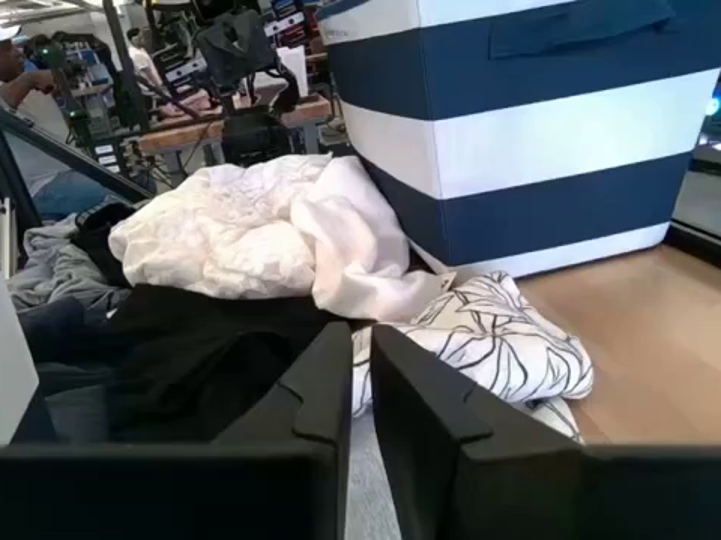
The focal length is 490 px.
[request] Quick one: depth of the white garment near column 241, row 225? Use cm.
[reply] 52.1 cm
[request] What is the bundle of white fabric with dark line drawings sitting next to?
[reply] It is next to a large striped bin.
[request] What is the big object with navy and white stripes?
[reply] A fabric storage bin or hamper
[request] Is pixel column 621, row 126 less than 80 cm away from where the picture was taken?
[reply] yes
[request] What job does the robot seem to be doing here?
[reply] Sorting or picking up laundry
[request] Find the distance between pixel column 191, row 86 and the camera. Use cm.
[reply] 53.2 cm
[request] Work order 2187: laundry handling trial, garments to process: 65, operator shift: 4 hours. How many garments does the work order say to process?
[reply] The work order says to process 65 garments.
